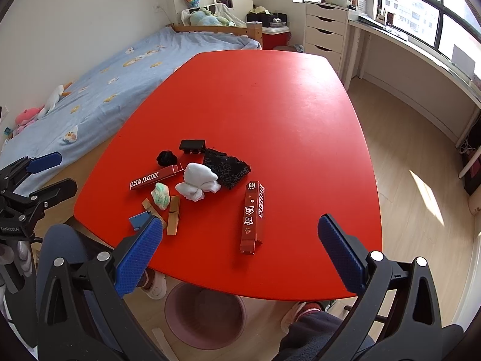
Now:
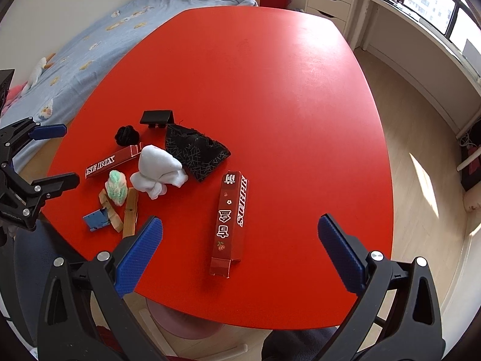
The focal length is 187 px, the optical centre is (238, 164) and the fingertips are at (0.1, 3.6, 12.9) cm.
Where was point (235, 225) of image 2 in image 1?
[257, 216]
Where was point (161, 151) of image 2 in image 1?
[203, 166]
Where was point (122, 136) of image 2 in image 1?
[164, 158]
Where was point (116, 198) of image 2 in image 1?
[161, 203]
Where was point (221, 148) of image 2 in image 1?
[244, 165]
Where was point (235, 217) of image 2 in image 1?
[257, 211]
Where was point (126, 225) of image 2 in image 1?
[171, 223]
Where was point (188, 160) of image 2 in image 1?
[221, 174]
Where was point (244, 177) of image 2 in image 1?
[262, 185]
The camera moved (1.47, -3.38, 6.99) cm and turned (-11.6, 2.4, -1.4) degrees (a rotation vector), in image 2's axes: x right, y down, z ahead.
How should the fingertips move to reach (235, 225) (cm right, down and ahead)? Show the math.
Same point in image 1: (257, 216)
Lens distortion: small
Without the rotation = (257, 216) rotated by (11.6, -2.4, 1.4) degrees = (248, 177)
Disparity in y = 177 − 225 = -48 px
Pixels from centre = 177 − 164 = 13 px
Depth = (focal length × move down − pixels from centre × move ahead) ÷ disparity = (187 × (-3.38) − 13 × 6.99) ÷ (-48) = (-632.06 − 90.87) ÷ (-48) = -722.93 ÷ (-48) = 15.1 cm
Right of the camera ≈ -0.3 cm
Down from the camera ≈ 5.1 cm
From the fingertips = (right, down, depth) − fingertips = (-0.3, 5.1, 15.1) − (0.1, 3.6, 12.9) = (-0.4, 1.5, 2.2) cm
Between the fingers? no
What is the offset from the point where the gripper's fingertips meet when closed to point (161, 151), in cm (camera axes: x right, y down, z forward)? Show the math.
Same point in image 1: (203, 166)
Lens distortion: too large to triangulate
Depth by eye ≈ 15.2 cm
Right of the camera ≈ -6.7 cm
Down from the camera ≈ -1.1 cm
From the fingertips = (right, down, depth) − fingertips = (-6.7, -1.1, 15.2) − (0.1, 3.6, 12.9) = (-6.8, -4.7, 2.3) cm
Between the fingers? no
